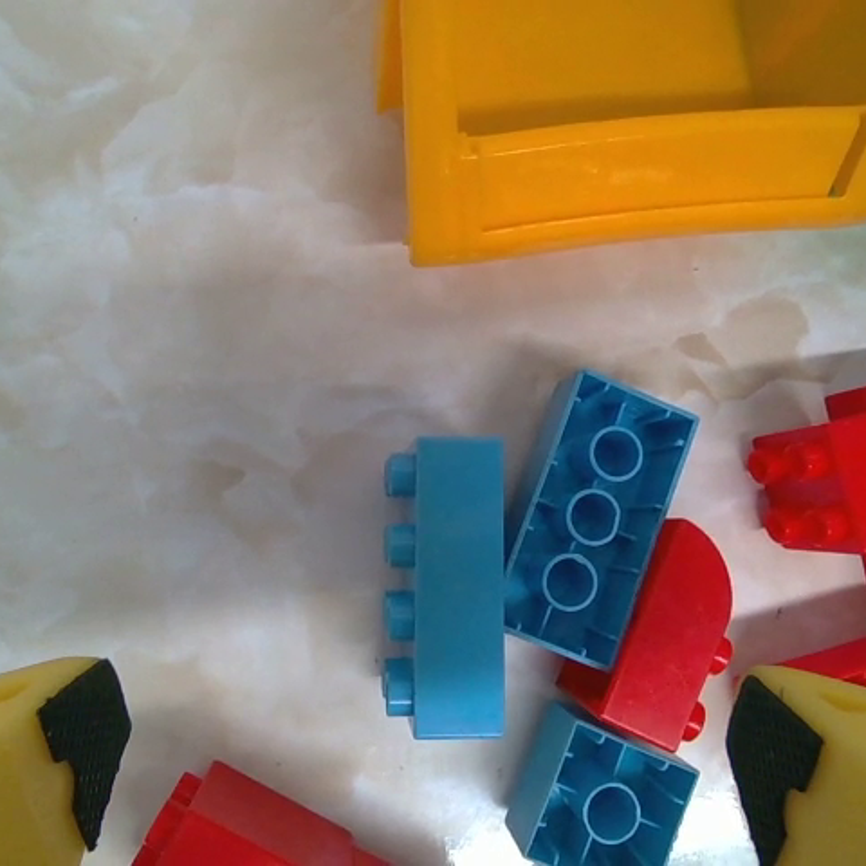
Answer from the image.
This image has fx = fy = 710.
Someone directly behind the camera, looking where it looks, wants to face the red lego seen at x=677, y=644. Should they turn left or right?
Right.
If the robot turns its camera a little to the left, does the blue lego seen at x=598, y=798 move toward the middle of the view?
No.
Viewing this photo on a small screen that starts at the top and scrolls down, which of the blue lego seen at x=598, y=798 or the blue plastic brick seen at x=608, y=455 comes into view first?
The blue plastic brick.
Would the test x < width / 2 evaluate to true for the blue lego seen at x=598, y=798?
No.
